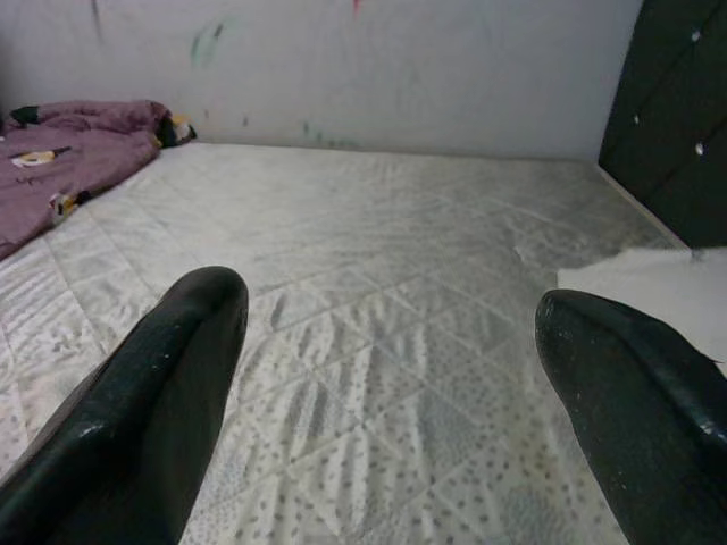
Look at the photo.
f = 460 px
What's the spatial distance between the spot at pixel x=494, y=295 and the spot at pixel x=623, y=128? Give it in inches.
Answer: ~26.0 inches
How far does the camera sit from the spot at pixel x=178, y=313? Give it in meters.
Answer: About 0.074 meters from the camera.
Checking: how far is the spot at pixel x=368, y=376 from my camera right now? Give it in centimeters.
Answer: Estimated at 55.5 centimeters.
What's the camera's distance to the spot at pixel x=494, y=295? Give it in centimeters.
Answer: It's roughly 71.1 centimeters from the lens.
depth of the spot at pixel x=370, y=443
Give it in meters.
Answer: It's 0.475 meters away.
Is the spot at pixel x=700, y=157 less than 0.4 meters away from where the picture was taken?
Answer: no
